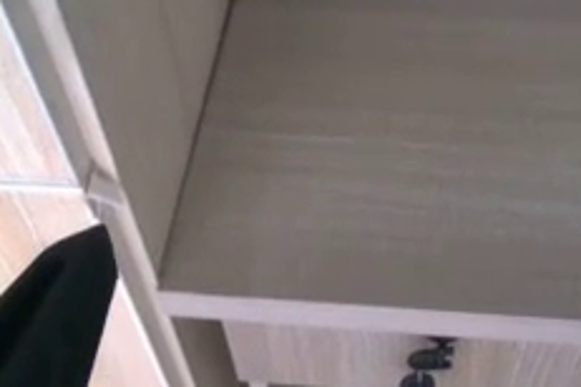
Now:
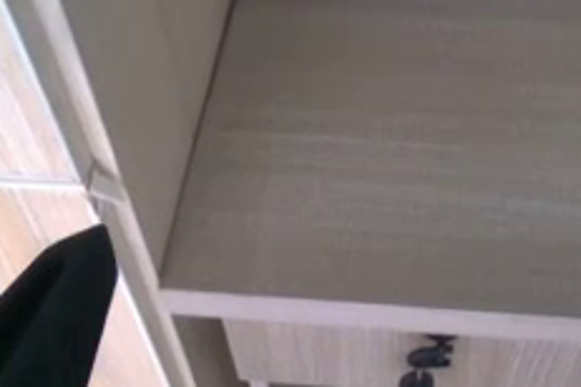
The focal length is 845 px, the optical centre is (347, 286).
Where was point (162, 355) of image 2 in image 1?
[161, 357]
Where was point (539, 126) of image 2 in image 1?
[541, 127]
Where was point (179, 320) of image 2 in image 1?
[179, 322]
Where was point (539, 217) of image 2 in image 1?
[541, 218]
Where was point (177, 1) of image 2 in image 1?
[176, 0]
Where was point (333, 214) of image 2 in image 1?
[333, 216]
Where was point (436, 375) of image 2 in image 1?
[437, 377]
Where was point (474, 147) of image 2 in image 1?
[475, 147]
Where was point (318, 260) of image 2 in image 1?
[318, 261]
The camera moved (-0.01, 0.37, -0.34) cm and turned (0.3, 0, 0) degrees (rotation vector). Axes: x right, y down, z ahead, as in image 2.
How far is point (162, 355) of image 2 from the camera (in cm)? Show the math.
In image 1: (161, 357)
Lens distortion: small
Without the rotation = (161, 357) rotated by (-0.3, 0, 0) degrees = (161, 361)
Parallax in y = 361 - 355 = 6 px, too small to triangulate
Estimated depth ≈ 53.2 cm
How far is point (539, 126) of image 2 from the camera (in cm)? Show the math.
In image 1: (541, 127)
Lens distortion: small
Without the rotation = (541, 127) rotated by (-0.3, 0, 0) degrees = (541, 132)
Parallax in y = 132 - 126 = 6 px, too small to triangulate
Estimated depth ≈ 56.0 cm
